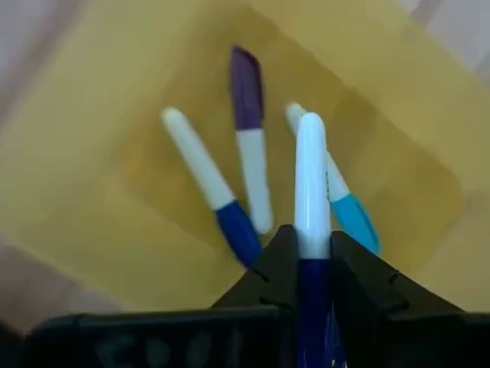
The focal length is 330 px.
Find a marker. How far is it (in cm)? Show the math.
Position in the image: (238, 230)
Opposite edges: (202, 191), (223, 179)
Size in pixels = √((223 - 202)² + (191 - 179)²) = 24 px
True size ≈ 1.2 cm
Depth = focal length × true size / size in pixels = 330 × 1.2 / 24 = 16.5 cm
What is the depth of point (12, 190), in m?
0.162
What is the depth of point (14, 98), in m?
0.155
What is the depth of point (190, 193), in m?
0.167
